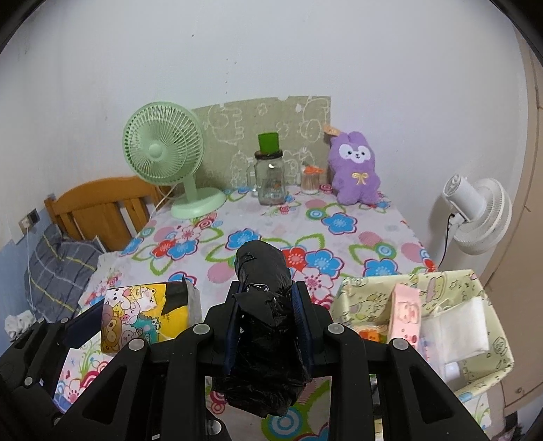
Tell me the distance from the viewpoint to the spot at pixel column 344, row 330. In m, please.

0.073 meters

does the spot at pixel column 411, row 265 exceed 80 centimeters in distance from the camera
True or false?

False

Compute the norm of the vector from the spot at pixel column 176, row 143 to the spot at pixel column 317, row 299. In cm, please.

42.0 centimeters

